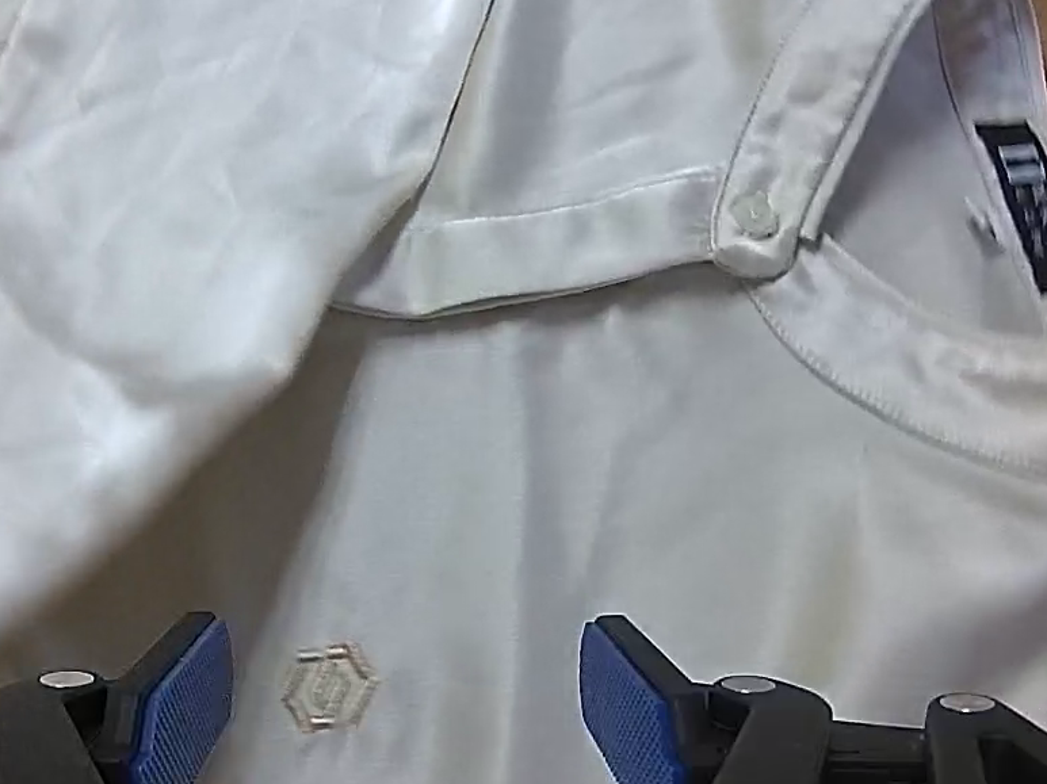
Picture-wise, does getting the dark neck label to the small pale logo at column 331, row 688 require moving it down or up?

down

Judging by the photo, is the small pale logo more to the left or more to the right than the dark neck label?

left

Quick check: is the small pale logo less than 34 millimetres wide? (yes/no)

yes

If the satiny white shirt at column 428, row 217 is your reference, is the small pale logo up or down in this image?

down

Pick the dark neck label as your reference: is the satiny white shirt at column 428, row 217 to the left or to the right in the frame?

left

